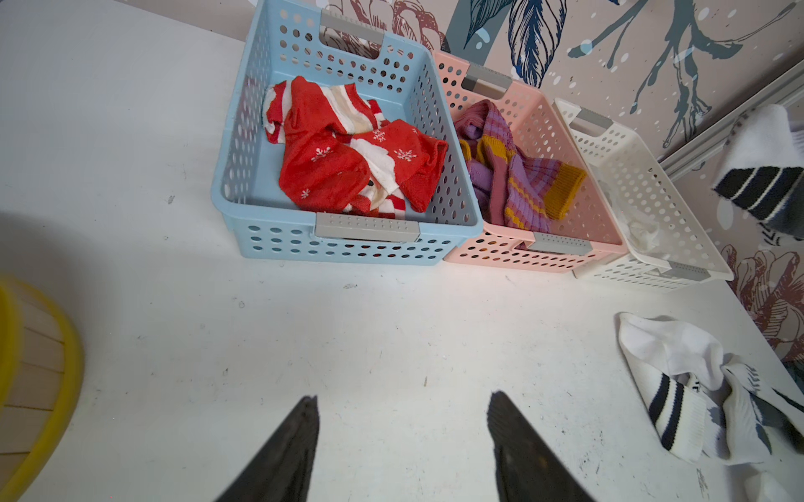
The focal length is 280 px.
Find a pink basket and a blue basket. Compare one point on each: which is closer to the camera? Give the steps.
Pink basket: at (559, 246), depth: about 28.5 cm
Blue basket: at (277, 232), depth: about 21.5 cm
Comparison: 21.5 < 28.5
Closer to the camera: blue basket
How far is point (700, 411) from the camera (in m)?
0.317
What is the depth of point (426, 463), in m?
0.222
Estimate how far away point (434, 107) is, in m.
0.349
